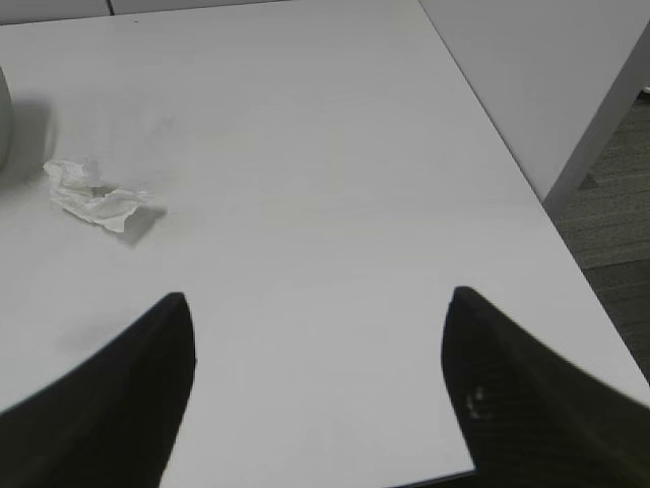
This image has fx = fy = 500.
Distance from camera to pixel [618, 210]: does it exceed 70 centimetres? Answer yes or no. yes
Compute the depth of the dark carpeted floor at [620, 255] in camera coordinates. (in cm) The depth is 132 centimetres.
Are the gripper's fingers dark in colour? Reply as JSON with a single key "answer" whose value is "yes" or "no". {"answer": "yes"}
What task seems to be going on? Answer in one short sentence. The gripper seems to be about to pick up or clear something from a white table.
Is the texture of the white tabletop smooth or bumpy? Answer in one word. smooth
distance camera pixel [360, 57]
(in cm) Maybe 58 centimetres.
